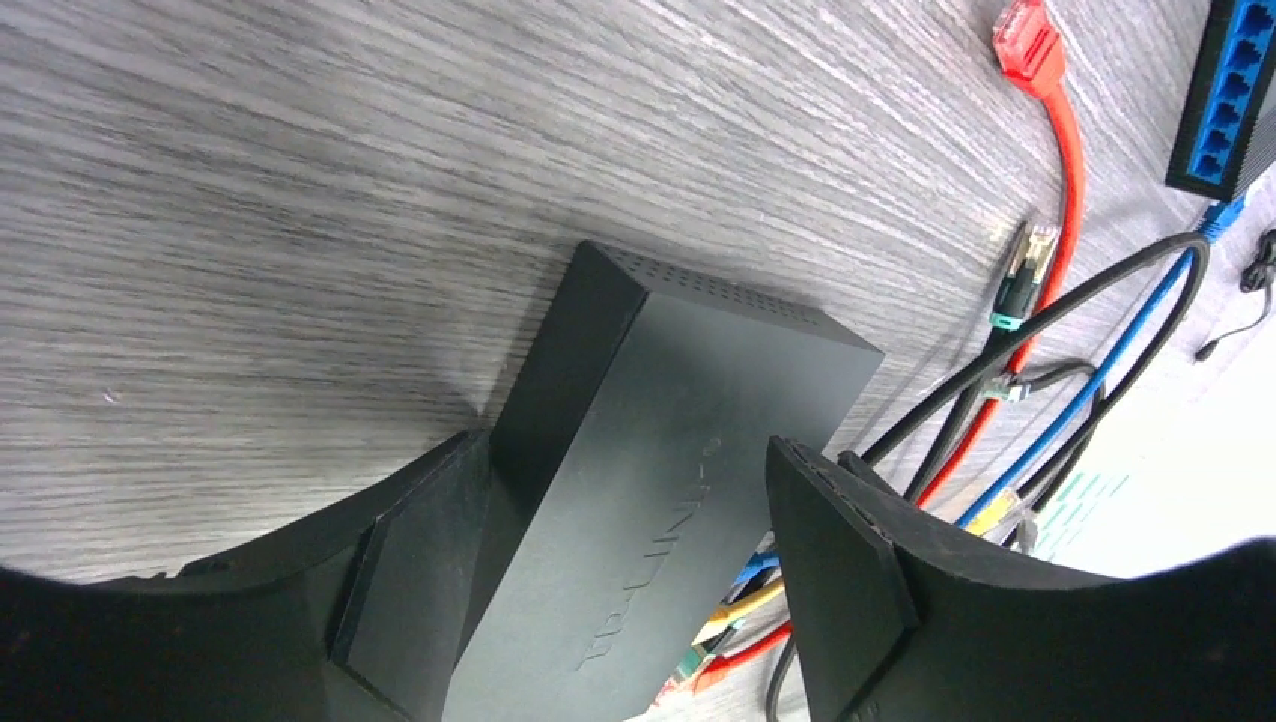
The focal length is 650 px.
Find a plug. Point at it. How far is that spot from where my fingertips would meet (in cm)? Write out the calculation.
Where the fingertips would meet: pixel (624, 443), depth: about 14.9 cm
Plug: pixel (1025, 36), depth: about 16.8 cm
Ahead = object depth - fingertip depth = 16.8 - 14.9 = 1.9 cm
Right of the fingertips: about 10.4 cm
Down from the fingertips: about -10.3 cm
Straight-line distance = sqrt(ahead^2 + right^2 + down^2) = sqrt(1.9^2 + 10.4^2 + (-10.3)^2) = 14.8 cm
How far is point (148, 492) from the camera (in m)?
0.117
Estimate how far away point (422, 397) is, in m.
0.139
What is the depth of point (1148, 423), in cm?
63.4
